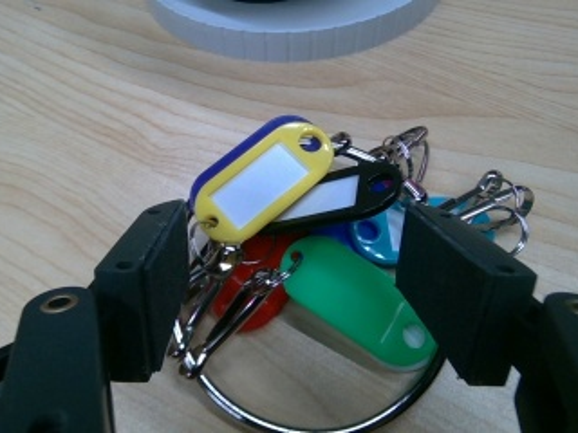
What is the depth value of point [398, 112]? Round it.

0.16 m

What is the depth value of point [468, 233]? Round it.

0.08 m

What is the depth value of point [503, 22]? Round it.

0.19 m

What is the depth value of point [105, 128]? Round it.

0.16 m

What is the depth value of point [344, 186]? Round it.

0.12 m

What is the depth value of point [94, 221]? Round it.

0.14 m

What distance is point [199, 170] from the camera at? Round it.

0.15 m

